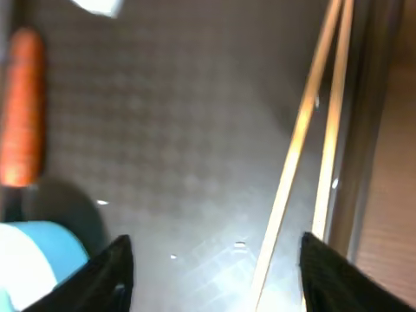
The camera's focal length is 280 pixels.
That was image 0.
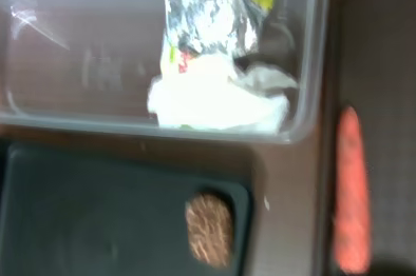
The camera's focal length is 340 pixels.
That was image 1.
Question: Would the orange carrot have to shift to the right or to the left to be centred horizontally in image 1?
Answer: Left.

